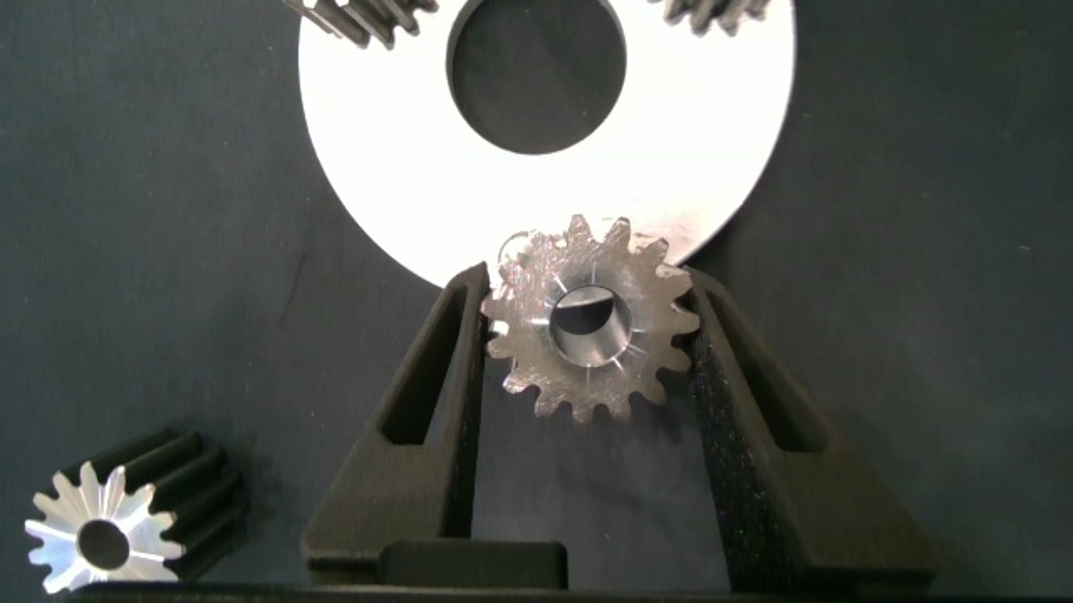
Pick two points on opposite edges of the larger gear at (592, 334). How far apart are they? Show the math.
Actual size ~ 3.6 cm
Opposite edges: (575, 216), (603, 403)
Size in pixels = sqrt((603 - 575)**2 + (403 - 216)**2) = 189 px
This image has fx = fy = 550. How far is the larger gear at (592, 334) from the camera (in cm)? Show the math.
Distance = focal length * actual size / size in pixels = 550 * 3.6 / 189 = 10.5 cm
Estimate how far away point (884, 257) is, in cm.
15.6
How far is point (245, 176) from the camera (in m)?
0.17
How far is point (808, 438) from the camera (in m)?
0.08
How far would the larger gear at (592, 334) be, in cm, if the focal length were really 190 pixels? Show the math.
Distance = focal length * actual size / size in pixels = 190 * 3.6 / 189 = 3.6 cm
